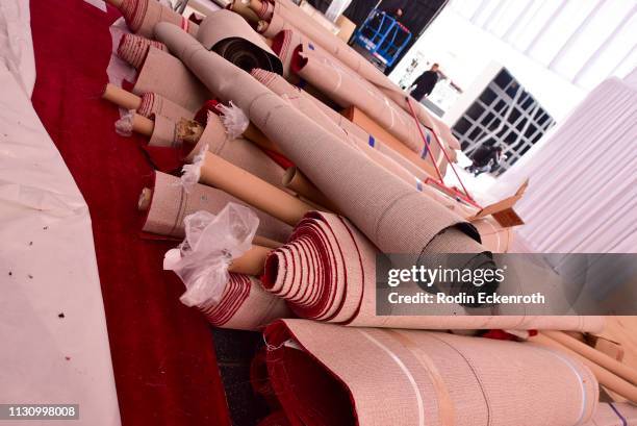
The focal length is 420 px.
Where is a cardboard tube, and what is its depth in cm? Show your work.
Pixel: (252, 190)
Endpoints: (202, 165), (304, 215)
Apparent span = sqrt((304 - 202)^2 + (215 - 165)^2) = 114 px
Physical span: about 58.2 cm
Distance from the camera = focal length * physical span / apparent span = 420 * 58.2 / 114 = 214.4 cm
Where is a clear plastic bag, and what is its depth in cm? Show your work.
Pixel: (210, 251)
Endpoints: (180, 299), (240, 205)
Apparent span = sqrt((240 - 180)^2 + (299 - 205)^2) = 112 px
Physical span: about 44.2 cm
Distance from the camera = focal length * physical span / apparent span = 420 * 44.2 / 112 = 165.8 cm
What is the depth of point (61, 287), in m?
1.503
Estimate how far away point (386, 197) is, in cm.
179.0
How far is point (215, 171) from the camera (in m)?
2.044
